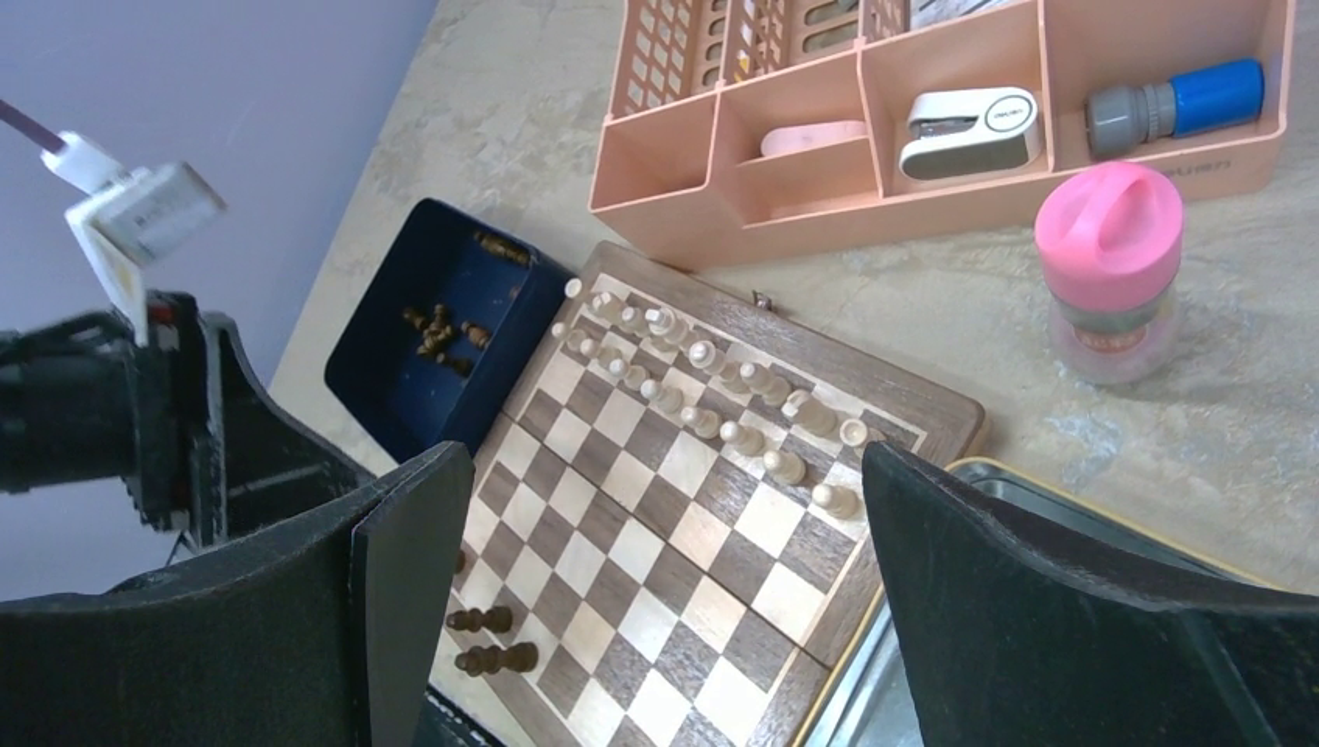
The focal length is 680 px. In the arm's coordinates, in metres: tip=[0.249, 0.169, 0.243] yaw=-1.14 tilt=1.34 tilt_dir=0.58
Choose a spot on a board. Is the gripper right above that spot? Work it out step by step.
Board: at (689, 587)
Going straight down, the gripper lands at: (913, 562)
Error right in the picture ≈ -0.119 m
Error up in the picture ≈ -0.003 m
Picture right, in the arm's axes = (cos(yaw), sin(yaw)) = (cos(-1.14), sin(-1.14)) = (0.418, -0.909)
Picture up, in the arm's axes = (-sin(yaw), cos(yaw)) = (0.909, 0.418)
Move = error right × picture right + error up × picture up = -0.119 × (0.418, -0.909) + (-0.003) × (0.909, 0.418) = (-0.052, 0.107) m
New position = tip + move = (0.249, 0.169) + (-0.052, 0.107) = (0.197, 0.276) m
Distance to move = √((-0.052)² + 0.107²) = 0.119 m
Lined up (within 0.02 m)? 0.119 ≥ 0.02, so no
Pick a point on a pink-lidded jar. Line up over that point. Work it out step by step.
Pink-lidded jar: at (1111, 213)
Going straight down, the gripper lands at: (913, 562)
Error right in the picture ≈ 0.101 m
Error up in the picture ≈ 0.086 m
Picture right, in the arm's axes = (cos(yaw), sin(yaw)) = (cos(-1.14), sin(-1.14)) = (0.418, -0.909)
Picture up, in the arm's axes = (-sin(yaw), cos(yaw)) = (0.909, 0.418)
Move = error right × picture right + error up × picture up = 0.101 × (0.418, -0.909) + 0.086 × (0.909, 0.418) = (0.120, -0.056) m
New position = tip + move = (0.249, 0.169) + (0.120, -0.056) = (0.369, 0.113) m
Distance to move = √(0.120² + (-0.056)²) = 0.132 m
Lined up before moving (within 0.02 m)? 0.132 ≥ 0.02, so no
